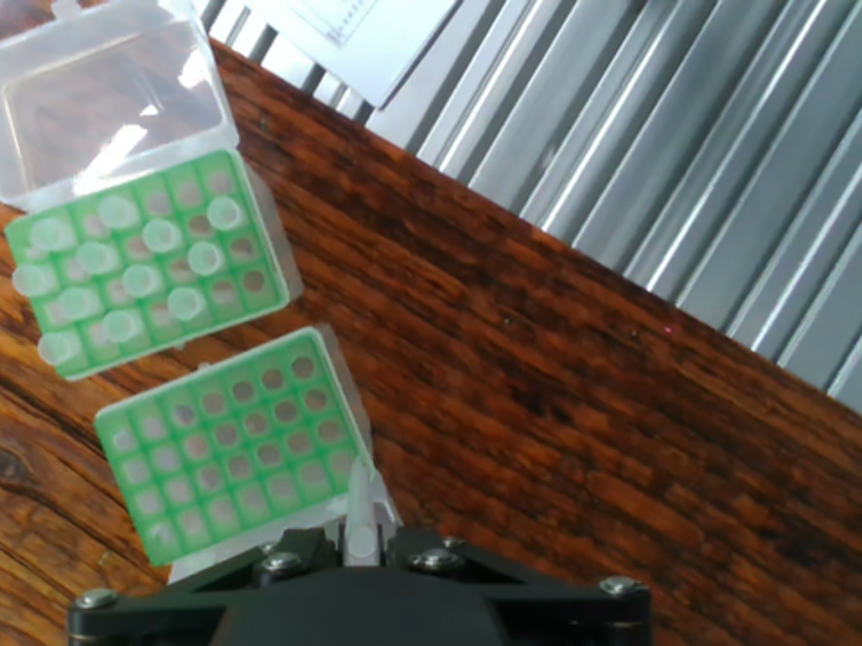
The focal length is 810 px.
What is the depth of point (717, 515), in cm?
54.5
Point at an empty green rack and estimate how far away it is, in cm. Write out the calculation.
Location: (236, 447)
Edges: (208, 367), (270, 520)
Span in pixels = √((270 - 208)² + (520 - 367)²) = 165 px
Real span ≈ 8.4 cm
Distance = focal length · real span / span in pixels = 810 · 8.4 / 165 = 41.2 cm
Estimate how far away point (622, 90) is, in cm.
53.5
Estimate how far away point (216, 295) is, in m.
0.404
